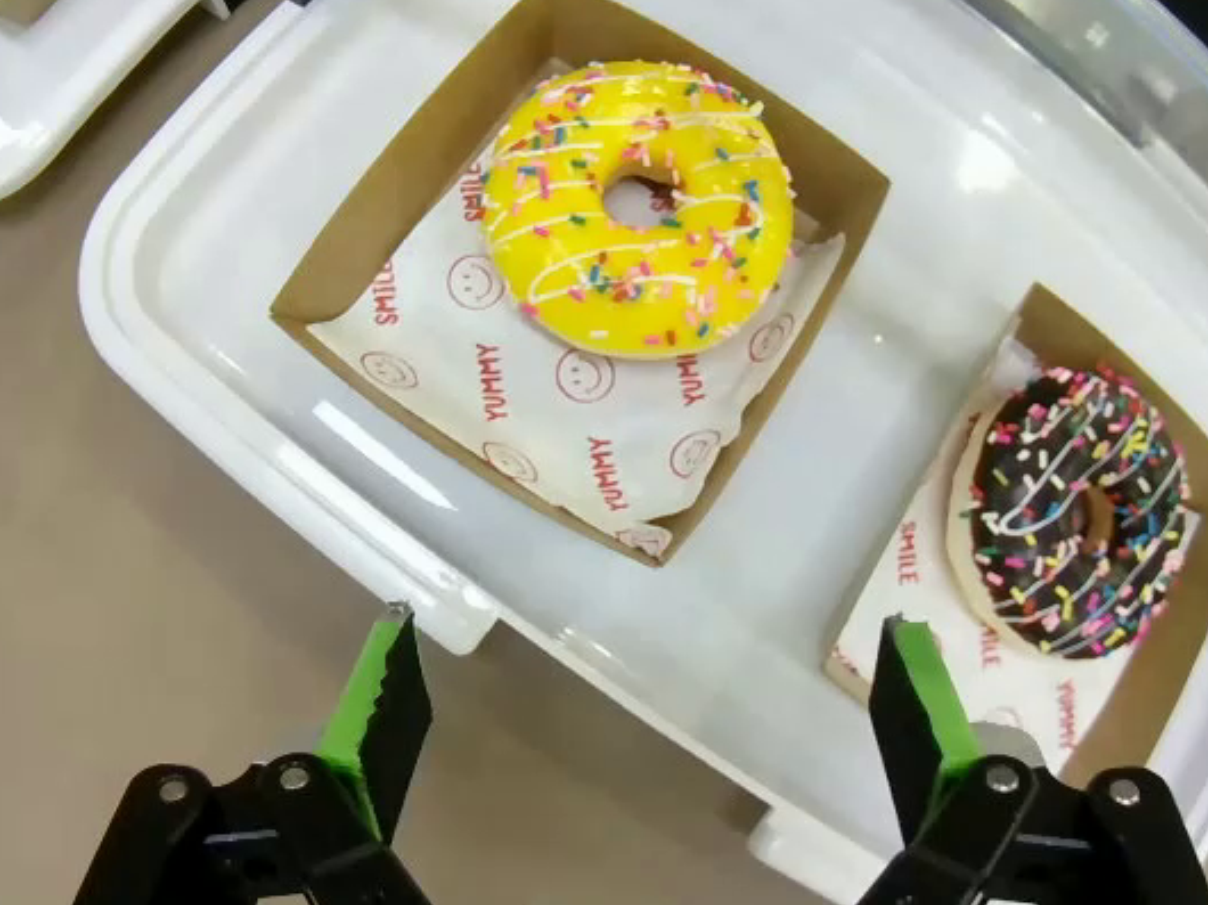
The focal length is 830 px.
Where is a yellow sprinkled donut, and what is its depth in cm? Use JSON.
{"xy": [662, 292], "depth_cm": 22.2}
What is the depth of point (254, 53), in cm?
23.6
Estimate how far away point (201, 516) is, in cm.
23.7
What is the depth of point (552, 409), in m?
0.248
